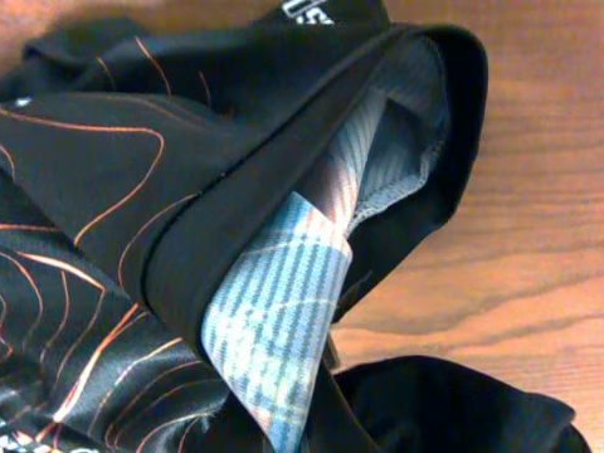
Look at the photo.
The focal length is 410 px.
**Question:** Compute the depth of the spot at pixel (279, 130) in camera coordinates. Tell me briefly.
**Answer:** Maybe 4.1 inches.

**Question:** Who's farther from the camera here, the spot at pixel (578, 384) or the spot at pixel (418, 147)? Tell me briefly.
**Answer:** The more distant is the spot at pixel (578, 384).

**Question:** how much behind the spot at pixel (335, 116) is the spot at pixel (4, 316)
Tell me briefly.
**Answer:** Looks like 2.2 inches.

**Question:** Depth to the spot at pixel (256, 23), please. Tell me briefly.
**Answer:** About 6.4 inches from the camera.

